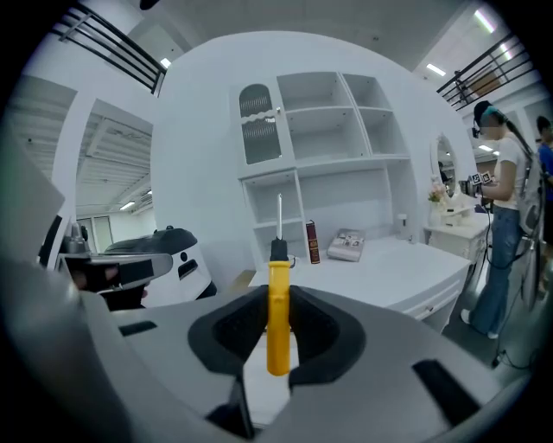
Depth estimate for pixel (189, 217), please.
~101.1 cm.

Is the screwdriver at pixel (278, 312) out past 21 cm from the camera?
No.

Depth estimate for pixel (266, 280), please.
~58.7 cm.

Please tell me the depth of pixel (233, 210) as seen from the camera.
~95.5 cm.

